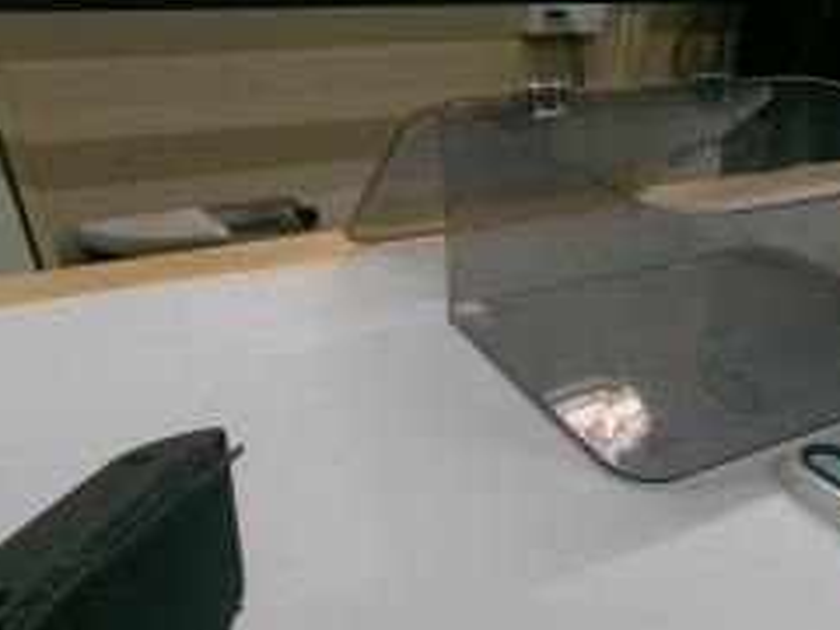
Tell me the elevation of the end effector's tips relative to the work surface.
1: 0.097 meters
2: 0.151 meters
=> 1
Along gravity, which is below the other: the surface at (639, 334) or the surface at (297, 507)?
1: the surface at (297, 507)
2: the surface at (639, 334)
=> 1
